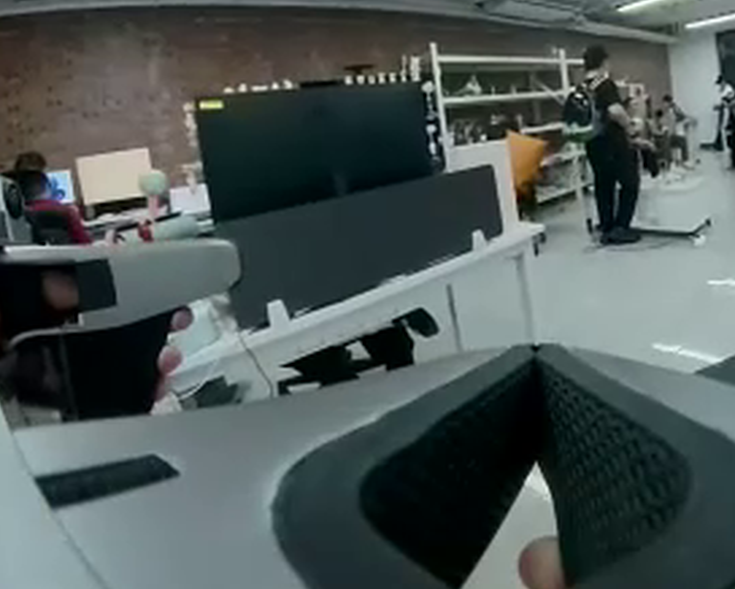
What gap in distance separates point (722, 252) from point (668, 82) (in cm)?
371.5

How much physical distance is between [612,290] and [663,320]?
0.509m

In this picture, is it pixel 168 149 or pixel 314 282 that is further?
pixel 168 149

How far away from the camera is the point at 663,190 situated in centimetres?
253.0

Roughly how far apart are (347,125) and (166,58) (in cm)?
307.1

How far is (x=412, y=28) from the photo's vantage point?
383.1 centimetres

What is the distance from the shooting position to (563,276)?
8.749ft

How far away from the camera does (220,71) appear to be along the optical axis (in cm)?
336.7

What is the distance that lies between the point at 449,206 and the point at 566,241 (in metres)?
2.561

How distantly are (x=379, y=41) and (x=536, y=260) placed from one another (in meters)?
2.731

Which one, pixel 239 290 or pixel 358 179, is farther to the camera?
pixel 358 179

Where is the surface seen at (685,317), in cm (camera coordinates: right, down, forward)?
(155.4, 23.2, 173.0)

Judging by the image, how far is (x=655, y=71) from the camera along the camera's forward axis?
3955 millimetres

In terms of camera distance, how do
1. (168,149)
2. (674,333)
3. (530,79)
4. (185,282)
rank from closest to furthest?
(185,282) → (674,333) → (168,149) → (530,79)

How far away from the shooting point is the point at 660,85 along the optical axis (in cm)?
404.3

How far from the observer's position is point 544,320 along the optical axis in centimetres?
222.5

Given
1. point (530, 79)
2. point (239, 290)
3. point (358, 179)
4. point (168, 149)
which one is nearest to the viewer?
point (239, 290)

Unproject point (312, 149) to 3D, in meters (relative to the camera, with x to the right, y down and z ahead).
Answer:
(-0.155, -0.352, 1.047)

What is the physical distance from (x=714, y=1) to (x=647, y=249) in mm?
3749

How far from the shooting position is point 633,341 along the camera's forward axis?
5.704 feet

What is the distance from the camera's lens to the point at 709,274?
196.9cm

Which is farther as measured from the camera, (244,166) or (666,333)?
(666,333)

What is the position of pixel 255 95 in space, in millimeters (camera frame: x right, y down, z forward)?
(-295, -447, 957)
